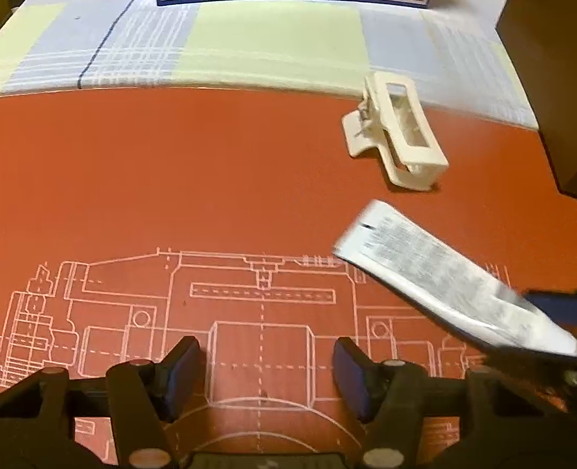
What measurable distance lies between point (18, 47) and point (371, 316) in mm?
367

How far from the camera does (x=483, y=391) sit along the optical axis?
80mm

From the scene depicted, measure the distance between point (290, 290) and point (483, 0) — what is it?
1.561 ft

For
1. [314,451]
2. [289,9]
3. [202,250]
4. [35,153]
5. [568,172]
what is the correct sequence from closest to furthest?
[314,451]
[202,250]
[35,153]
[568,172]
[289,9]

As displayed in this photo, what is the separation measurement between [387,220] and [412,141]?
0.054 metres

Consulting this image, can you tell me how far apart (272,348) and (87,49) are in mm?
276

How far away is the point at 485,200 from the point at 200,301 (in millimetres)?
187

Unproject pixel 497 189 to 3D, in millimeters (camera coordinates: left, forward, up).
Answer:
(-143, 245, 32)

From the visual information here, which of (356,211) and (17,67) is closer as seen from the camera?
(356,211)

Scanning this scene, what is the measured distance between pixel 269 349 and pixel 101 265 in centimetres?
9.5

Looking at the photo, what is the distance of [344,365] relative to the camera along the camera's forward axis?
5.03 inches

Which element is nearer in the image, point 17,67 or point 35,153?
point 35,153

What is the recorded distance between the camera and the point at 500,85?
1.015 feet

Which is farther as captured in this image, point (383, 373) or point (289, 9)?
point (289, 9)

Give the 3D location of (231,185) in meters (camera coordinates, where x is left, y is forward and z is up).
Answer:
(0.032, 0.221, 0.028)

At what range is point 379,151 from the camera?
247mm

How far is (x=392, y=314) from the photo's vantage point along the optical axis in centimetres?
19.2

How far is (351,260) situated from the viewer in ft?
0.660

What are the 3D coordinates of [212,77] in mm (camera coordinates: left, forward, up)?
(53, 265, 112)

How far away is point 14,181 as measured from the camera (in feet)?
0.681

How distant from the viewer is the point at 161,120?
0.795 ft

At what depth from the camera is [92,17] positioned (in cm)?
29.9

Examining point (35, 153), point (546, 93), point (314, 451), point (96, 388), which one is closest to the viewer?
point (96, 388)
